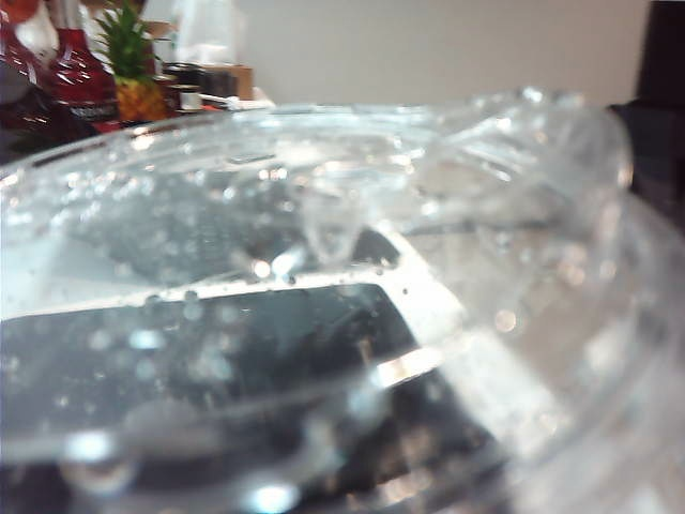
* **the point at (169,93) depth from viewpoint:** 0.8 m.
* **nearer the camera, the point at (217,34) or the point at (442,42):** The point at (217,34).
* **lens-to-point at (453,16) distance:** 1.6 m.
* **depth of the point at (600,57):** 1.6 m.
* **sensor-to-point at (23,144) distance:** 0.6 m.
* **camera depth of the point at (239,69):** 1.3 m.
